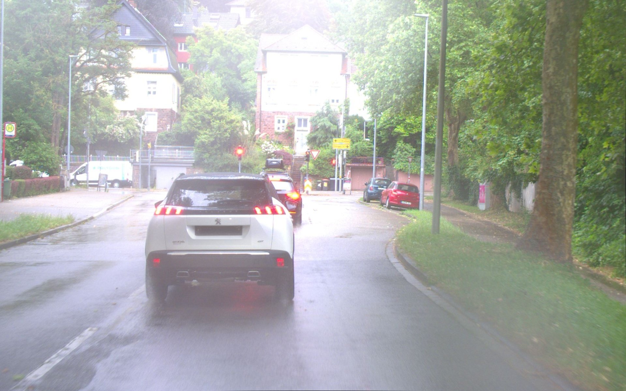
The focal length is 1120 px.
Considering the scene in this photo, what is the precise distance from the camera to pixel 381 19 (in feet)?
203

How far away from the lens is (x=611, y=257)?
111ft

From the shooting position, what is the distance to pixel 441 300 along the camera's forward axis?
13.5 meters

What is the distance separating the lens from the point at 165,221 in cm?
1244

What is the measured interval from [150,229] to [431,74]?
42185mm

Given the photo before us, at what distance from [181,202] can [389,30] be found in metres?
50.0

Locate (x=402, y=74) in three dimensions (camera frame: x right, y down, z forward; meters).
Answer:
(4.40, -5.57, 53.45)

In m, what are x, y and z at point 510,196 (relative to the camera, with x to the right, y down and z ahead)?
(10.11, 0.23, 56.47)

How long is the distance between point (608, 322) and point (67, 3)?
6986 centimetres

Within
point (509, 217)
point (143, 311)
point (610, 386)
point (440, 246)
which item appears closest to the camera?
point (610, 386)

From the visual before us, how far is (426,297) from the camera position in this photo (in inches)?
545

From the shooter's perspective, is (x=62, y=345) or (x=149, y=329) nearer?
(x=62, y=345)

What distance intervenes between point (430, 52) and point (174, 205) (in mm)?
38421

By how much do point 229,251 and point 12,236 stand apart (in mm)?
11865

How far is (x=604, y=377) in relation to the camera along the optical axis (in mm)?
8056

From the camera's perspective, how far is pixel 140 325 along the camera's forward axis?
12230 mm

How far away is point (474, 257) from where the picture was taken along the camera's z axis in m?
17.8

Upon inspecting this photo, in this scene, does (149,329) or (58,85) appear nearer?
(149,329)

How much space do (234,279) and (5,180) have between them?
119 ft

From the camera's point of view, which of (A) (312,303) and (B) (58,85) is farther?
(B) (58,85)

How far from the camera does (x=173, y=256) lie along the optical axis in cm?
1241

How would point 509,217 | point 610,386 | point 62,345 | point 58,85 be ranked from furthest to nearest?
1. point 58,85
2. point 509,217
3. point 62,345
4. point 610,386

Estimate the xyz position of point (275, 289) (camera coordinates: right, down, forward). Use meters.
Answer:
(-0.40, 1.10, 12.58)
